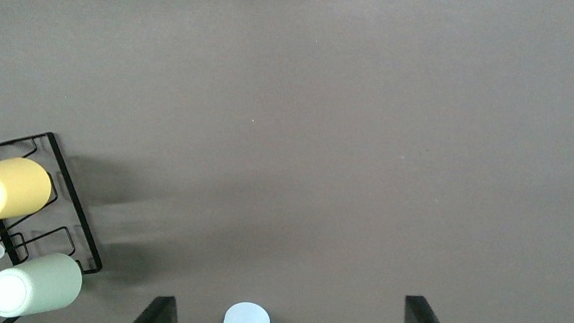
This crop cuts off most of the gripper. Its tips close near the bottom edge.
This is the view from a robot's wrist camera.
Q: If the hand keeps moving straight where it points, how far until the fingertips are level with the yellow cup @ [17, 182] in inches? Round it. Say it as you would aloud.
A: twelve inches
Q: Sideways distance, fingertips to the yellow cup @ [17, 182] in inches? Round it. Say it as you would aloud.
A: left by thirteen inches
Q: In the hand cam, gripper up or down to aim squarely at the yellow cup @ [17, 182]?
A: up
